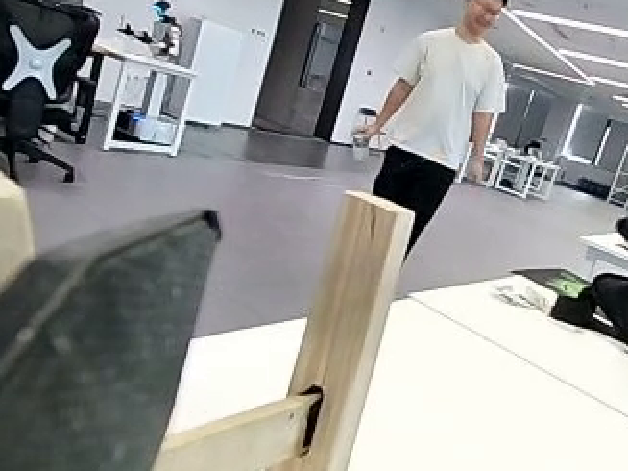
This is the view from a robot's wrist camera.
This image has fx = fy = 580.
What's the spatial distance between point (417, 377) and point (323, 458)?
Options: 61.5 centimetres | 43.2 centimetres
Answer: 43.2 centimetres
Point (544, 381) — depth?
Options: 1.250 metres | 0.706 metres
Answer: 0.706 metres
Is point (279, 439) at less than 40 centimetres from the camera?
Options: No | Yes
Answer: Yes
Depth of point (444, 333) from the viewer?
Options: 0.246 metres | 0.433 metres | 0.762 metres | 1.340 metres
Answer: 0.762 metres
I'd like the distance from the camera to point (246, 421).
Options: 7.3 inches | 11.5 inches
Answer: 7.3 inches
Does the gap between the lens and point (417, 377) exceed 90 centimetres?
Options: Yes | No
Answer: No
